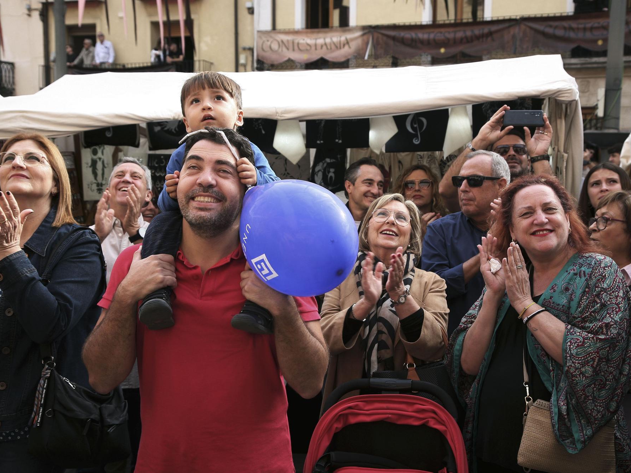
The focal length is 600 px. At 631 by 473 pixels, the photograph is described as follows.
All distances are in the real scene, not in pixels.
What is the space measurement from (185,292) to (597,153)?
867 cm

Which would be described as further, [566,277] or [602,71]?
[602,71]

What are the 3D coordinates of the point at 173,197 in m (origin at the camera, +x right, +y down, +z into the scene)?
(-0.53, -0.14, 2.20)

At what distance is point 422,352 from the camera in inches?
116

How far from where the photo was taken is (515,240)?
283cm

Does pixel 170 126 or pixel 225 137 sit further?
pixel 170 126

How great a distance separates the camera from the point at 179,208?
238cm

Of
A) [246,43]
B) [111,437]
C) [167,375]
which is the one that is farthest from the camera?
[246,43]

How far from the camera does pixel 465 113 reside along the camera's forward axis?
18.6 feet

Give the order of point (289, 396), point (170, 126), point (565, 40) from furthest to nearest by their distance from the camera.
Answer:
point (565, 40), point (170, 126), point (289, 396)

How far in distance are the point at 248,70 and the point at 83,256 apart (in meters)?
15.3

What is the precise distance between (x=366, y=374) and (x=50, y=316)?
5.07ft

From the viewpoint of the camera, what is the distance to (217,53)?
57.7 feet

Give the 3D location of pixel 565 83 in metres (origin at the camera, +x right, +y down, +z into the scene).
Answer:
(2.11, -1.29, 5.02)

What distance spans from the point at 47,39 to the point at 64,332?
18.3m

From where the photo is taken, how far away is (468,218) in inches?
152

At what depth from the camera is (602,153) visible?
7.87 metres

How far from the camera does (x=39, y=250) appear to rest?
2606 millimetres

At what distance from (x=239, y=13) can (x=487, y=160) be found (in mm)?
15174

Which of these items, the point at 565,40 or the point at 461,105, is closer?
the point at 461,105

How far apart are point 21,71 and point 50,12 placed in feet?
6.50

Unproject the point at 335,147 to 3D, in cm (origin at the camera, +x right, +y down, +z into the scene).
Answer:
(21, -94, 630)

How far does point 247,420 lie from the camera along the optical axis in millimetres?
1991
